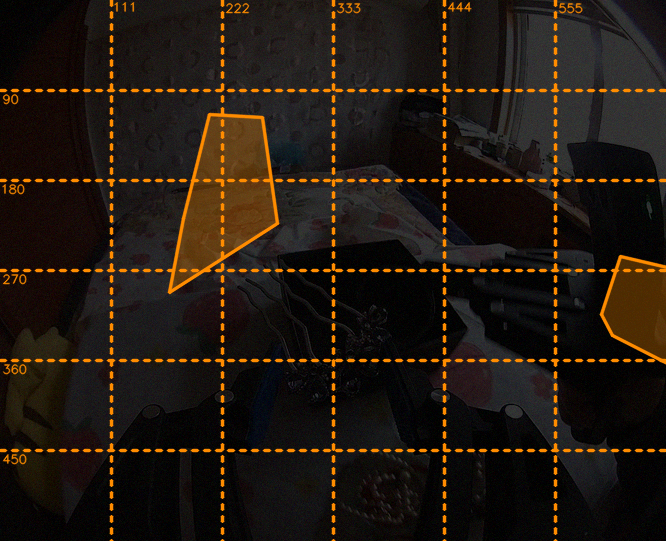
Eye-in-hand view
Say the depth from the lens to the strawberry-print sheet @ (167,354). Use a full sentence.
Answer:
Seen from the camera, the strawberry-print sheet @ (167,354) lies at a depth of 21 cm.
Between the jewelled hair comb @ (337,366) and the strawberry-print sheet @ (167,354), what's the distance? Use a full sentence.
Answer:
The distance from the jewelled hair comb @ (337,366) to the strawberry-print sheet @ (167,354) is 19 cm.
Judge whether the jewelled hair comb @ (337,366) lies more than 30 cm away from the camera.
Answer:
no
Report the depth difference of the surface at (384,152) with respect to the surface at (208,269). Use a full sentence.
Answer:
From the camera, the surface at (384,152) is more distant than the surface at (208,269) by 134 cm.
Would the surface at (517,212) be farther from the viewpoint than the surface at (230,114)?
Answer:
no
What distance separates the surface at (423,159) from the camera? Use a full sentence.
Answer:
The estimated depth of the surface at (423,159) from the camera is 168 cm.
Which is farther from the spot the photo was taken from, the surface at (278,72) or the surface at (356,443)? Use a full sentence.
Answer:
Between the surface at (278,72) and the surface at (356,443), the one lying at greater depth is the surface at (278,72).
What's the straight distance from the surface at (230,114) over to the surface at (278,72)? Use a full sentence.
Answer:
distance from the surface at (230,114) to the surface at (278,72) is roughly 46 cm
